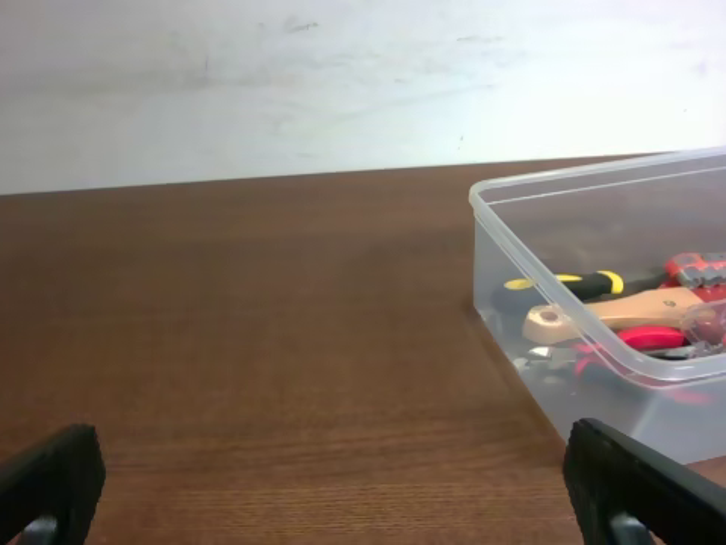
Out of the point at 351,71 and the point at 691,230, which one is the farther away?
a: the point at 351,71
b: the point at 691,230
a
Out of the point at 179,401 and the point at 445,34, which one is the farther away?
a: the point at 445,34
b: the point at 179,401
a
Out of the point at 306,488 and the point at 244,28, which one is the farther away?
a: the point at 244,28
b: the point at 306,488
a
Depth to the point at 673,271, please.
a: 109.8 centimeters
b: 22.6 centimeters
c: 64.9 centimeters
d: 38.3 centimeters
d
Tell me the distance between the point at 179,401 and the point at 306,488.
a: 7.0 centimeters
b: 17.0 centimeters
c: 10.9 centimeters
c
